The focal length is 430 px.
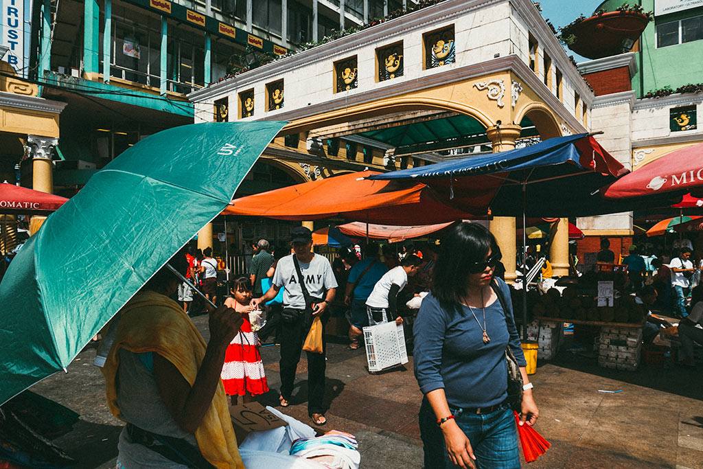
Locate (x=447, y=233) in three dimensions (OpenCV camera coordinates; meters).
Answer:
(0.56, 0.00, 2.51)

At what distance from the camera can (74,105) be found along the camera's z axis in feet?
56.4

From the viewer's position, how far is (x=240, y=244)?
20266 mm

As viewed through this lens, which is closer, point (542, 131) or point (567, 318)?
point (567, 318)

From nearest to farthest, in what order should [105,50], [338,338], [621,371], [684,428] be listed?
[684,428]
[621,371]
[338,338]
[105,50]

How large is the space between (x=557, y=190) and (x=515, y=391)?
5.21m

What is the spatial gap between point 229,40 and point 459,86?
575 inches

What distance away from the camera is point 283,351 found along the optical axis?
5.02 m

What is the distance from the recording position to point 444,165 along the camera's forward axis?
19.4 ft

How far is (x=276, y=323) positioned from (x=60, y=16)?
20.6 m

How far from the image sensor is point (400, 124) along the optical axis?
556 inches

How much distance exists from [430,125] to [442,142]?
6.48 feet

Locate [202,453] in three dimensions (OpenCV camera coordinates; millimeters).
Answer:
(-623, 914, 1789)

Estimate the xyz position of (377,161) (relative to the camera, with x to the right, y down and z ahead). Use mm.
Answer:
(1396, -3880, 22641)

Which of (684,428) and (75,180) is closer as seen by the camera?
(684,428)

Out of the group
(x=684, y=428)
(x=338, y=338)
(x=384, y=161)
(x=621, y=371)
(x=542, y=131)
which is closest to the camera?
(x=684, y=428)

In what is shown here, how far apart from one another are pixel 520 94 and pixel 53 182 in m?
17.9

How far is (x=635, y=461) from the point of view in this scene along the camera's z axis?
379cm

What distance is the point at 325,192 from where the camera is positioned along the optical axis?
7.42 m

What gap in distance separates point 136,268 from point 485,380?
1812 mm

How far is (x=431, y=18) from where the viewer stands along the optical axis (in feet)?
37.5

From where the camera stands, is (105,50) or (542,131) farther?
(105,50)

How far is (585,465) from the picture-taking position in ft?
12.3
